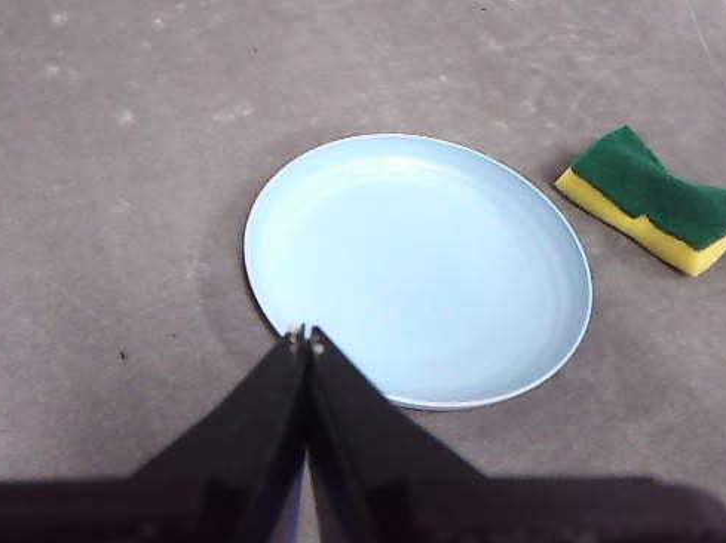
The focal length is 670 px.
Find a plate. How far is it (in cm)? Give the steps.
Location: (407, 245)
Endpoints: (274, 178), (571, 355)
Apparent size = √((571 − 274)² + (355 − 178)²) = 346 px
True size ≈ 20.2 cm
Distance from the camera = focal length × true size ÷ apparent size = 670 × 20.2 ÷ 346 = 39.1 cm
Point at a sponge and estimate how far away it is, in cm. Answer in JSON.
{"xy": [685, 223], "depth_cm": 42.1}
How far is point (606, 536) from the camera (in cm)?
5.2
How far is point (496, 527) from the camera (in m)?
0.052
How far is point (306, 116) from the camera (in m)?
0.512
